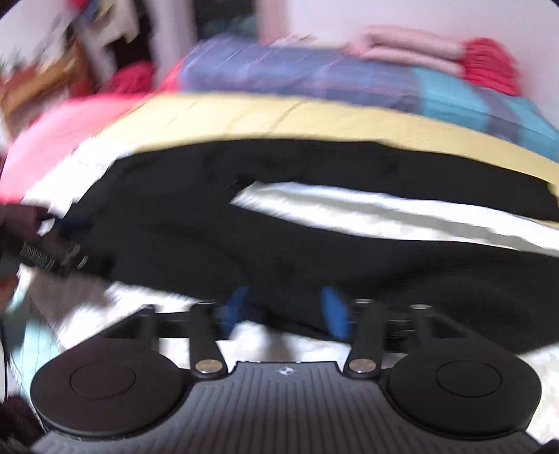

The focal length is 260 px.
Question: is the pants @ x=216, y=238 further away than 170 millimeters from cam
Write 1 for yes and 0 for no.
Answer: 1

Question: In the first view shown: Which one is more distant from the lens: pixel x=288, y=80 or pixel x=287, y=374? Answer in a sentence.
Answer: Given pixel x=288, y=80 and pixel x=287, y=374, the farther one from the lens is pixel x=288, y=80.

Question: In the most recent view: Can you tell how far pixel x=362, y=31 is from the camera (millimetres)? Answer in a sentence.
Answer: Seen from the camera, pixel x=362, y=31 lies at a depth of 1124 millimeters.

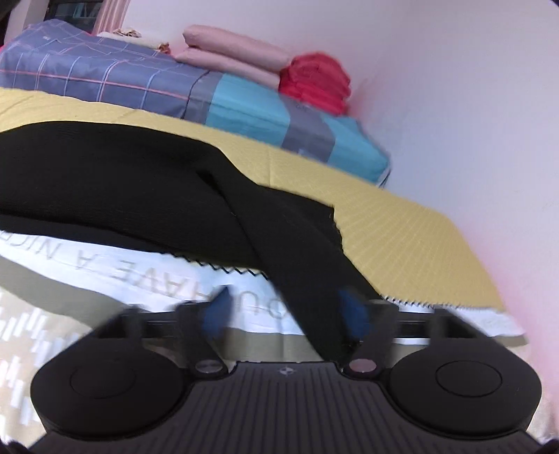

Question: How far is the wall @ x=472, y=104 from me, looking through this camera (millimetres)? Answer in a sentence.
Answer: From the lens, the wall @ x=472, y=104 is about 587 millimeters away.

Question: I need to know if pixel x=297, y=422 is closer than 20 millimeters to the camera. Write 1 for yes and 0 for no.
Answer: 0

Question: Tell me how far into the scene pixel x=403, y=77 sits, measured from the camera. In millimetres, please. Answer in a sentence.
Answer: The range from the camera to pixel x=403, y=77 is 918 millimeters.

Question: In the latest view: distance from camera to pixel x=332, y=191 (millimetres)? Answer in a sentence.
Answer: Pixel x=332, y=191 sits 345 millimeters from the camera.

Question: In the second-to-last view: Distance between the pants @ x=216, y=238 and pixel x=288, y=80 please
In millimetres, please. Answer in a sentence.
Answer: The estimated distance from pixel x=288, y=80 to the pants @ x=216, y=238 is 874 millimeters.

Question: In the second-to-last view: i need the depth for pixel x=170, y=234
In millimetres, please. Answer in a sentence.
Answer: The camera is separated from pixel x=170, y=234 by 252 millimeters.

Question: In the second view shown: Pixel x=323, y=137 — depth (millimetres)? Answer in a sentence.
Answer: Relative to the camera, pixel x=323, y=137 sits at a depth of 799 millimeters.

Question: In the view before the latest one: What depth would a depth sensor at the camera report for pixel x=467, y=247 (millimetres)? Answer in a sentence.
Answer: The depth of pixel x=467, y=247 is 192 millimeters.

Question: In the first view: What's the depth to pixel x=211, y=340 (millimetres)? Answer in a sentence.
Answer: The depth of pixel x=211, y=340 is 69 millimeters.

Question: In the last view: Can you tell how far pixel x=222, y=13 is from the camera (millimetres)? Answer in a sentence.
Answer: The estimated depth of pixel x=222, y=13 from the camera is 966 millimeters.

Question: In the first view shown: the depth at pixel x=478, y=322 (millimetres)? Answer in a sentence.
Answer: The distance between the lens and pixel x=478, y=322 is 149 millimeters.

